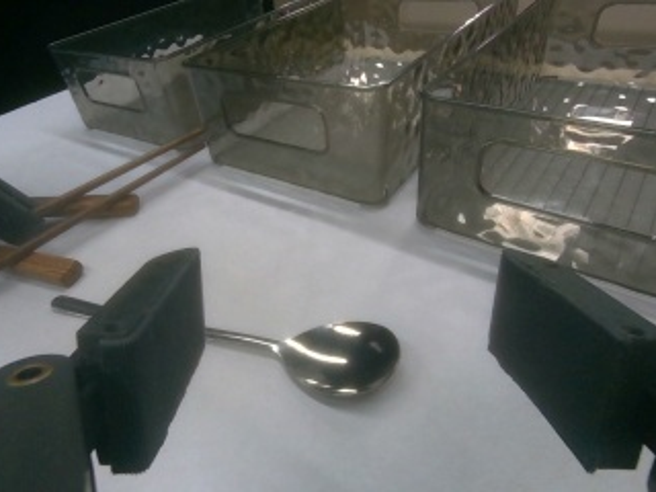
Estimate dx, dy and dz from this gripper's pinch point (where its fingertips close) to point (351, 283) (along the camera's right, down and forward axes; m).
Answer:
(0.008, 0.013, 0.119)

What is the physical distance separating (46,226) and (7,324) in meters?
0.079

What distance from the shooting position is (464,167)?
0.732ft

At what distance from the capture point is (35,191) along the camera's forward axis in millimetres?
334

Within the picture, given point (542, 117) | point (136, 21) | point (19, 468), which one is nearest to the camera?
point (19, 468)

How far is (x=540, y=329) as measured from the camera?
8.5 centimetres

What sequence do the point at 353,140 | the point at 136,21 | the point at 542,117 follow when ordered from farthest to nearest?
the point at 136,21, the point at 353,140, the point at 542,117

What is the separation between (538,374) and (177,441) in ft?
0.456

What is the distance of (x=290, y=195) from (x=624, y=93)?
29.8cm

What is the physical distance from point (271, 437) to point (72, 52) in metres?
0.359

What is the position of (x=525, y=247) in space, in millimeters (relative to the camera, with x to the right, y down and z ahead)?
(99, 0, 229)

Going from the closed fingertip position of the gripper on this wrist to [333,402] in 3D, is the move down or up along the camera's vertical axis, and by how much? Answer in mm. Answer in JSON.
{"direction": "down", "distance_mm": 57}

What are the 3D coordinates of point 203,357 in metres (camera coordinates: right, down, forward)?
(-0.057, 0.051, 0.201)

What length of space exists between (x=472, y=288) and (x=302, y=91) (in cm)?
14.1

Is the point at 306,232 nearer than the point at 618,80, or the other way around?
the point at 306,232

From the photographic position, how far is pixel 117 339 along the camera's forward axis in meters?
0.061

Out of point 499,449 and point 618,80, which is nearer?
point 499,449

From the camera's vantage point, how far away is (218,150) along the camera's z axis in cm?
32.9

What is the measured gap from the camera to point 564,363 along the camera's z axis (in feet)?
0.260

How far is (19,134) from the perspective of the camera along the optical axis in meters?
0.425

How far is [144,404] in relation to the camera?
6.5 cm

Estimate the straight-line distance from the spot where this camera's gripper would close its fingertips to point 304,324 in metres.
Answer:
0.105

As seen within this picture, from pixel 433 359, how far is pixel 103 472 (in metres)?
0.137

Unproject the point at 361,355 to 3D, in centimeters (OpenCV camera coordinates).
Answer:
(1.3, 4.3, 17.5)

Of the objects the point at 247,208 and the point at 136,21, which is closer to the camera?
the point at 247,208

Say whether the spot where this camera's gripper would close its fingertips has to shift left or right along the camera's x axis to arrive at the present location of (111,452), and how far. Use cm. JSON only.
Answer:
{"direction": "left", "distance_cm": 3.6}

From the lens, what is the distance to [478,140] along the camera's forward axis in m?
0.211
